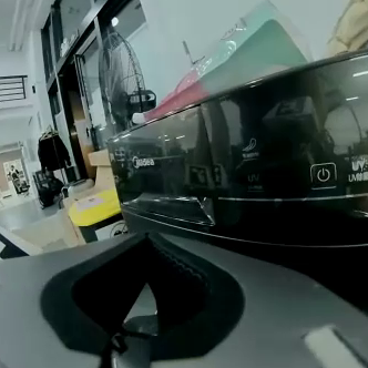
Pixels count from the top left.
Is the point at [240, 119] less than 60 millimetres from the camera? True or false? false
quick check: the point at [44, 181] or the point at [230, 47] closer to cam? the point at [230, 47]
Going by depth from the camera, is the point at [96, 211] the nearer one relative to the point at [50, 199]? True or false? true
